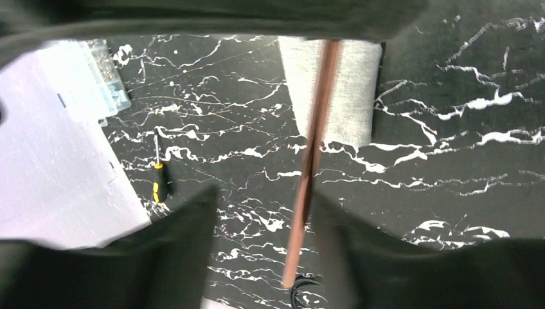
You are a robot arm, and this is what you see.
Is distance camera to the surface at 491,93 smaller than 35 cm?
Yes.
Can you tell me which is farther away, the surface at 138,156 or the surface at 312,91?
The surface at 138,156.
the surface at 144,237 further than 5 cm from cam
Yes.
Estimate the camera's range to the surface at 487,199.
26.5 cm.
